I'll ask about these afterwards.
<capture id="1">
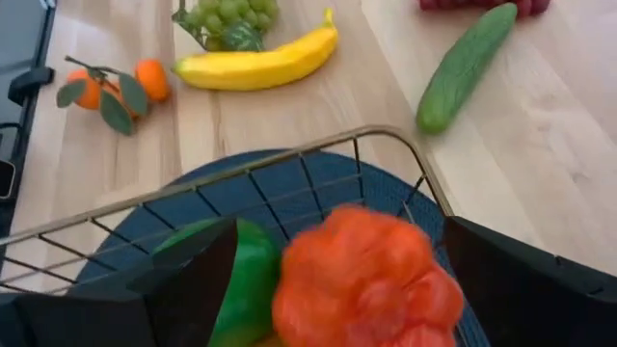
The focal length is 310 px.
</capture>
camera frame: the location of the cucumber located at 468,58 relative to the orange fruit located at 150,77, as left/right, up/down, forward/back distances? Right by 30.7 cm, up by 0.1 cm, back by 5.3 cm
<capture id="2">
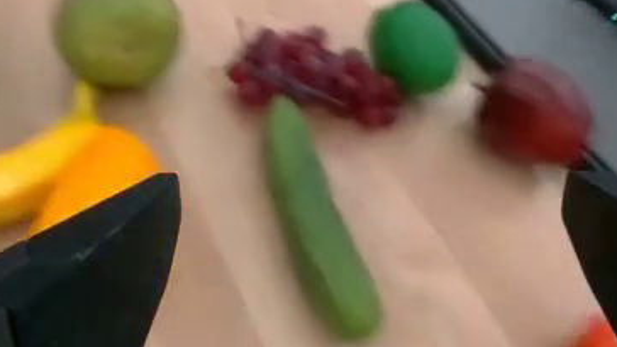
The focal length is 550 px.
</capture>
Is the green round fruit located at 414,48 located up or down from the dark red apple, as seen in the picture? Up
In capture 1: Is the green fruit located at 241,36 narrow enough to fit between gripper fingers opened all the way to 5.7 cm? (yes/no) Yes
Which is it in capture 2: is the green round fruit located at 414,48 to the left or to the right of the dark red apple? Left
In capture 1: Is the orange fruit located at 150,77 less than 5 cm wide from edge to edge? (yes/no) Yes
